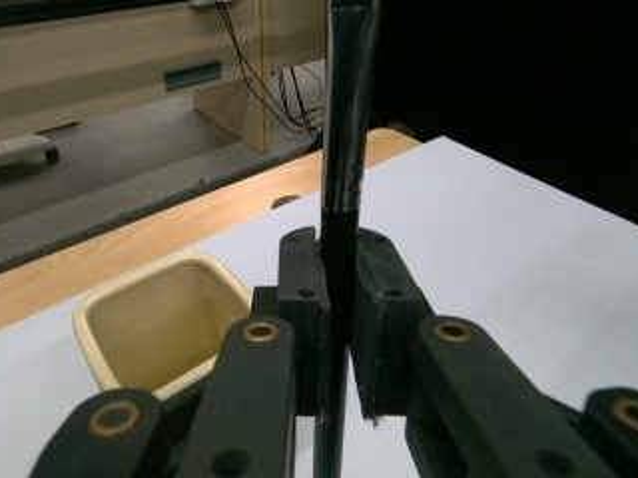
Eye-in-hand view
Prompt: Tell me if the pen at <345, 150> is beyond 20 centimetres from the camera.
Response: nope

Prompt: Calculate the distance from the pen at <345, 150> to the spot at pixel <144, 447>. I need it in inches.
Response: 2.3 inches

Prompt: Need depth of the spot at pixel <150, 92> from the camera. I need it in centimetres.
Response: 134.2 centimetres

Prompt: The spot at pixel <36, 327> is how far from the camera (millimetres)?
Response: 323 millimetres

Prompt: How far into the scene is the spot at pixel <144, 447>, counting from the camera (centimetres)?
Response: 5.1 centimetres

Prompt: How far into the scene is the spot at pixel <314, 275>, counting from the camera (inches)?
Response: 3.4 inches

